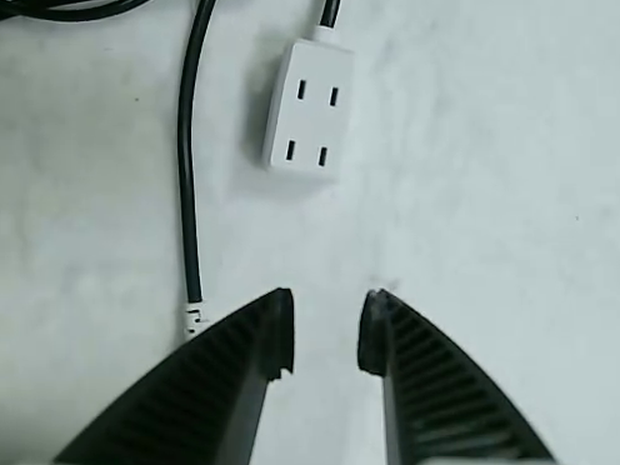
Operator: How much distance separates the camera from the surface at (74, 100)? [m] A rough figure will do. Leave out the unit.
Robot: 0.21
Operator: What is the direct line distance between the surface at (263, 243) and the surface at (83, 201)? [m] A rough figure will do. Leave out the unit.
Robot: 0.07
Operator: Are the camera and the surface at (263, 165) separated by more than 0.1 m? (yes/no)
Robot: Yes
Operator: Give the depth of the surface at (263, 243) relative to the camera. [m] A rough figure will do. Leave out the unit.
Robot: 0.22
